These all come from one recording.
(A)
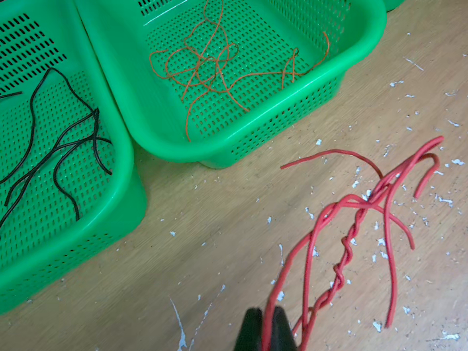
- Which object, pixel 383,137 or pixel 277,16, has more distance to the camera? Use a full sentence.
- Measured from the camera, the farther of pixel 383,137 and pixel 277,16 is pixel 277,16.
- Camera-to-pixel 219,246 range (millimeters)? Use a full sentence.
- From where the picture was taken, pixel 219,246 is about 287 mm away.
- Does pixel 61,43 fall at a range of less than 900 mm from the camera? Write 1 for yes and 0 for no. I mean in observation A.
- 1
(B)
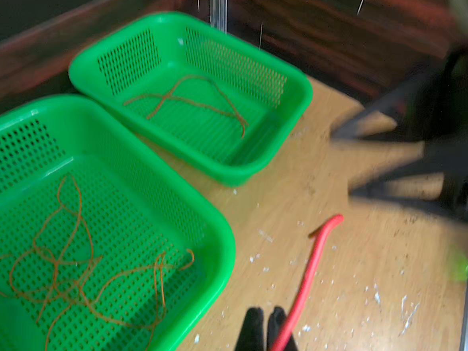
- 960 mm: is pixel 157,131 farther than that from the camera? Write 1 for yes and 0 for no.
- 0
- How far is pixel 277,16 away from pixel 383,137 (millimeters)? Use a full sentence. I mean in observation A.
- The real-world distance between pixel 277,16 and pixel 383,137 is approximately 232 mm.
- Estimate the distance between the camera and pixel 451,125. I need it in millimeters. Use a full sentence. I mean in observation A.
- From where the picture was taken, pixel 451,125 is about 272 mm away.
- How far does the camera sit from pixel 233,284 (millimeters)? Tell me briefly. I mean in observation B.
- The picture puts pixel 233,284 at a depth of 386 mm.
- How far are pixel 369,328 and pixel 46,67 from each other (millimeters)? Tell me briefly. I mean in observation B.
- The Euclidean distance from pixel 369,328 to pixel 46,67 measures 616 mm.
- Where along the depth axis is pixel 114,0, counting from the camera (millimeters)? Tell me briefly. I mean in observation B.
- The z-distance from the camera to pixel 114,0 is 497 mm.
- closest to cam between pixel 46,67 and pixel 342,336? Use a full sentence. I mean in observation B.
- Out of pixel 46,67 and pixel 342,336, closest to the camera is pixel 342,336.
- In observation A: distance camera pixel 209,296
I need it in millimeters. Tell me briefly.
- From the lens, pixel 209,296 is about 270 mm away.
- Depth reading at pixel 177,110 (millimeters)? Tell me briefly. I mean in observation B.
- The depth of pixel 177,110 is 551 mm.
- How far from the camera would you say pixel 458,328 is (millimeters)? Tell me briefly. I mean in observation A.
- In camera coordinates, pixel 458,328 has a depth of 206 mm.
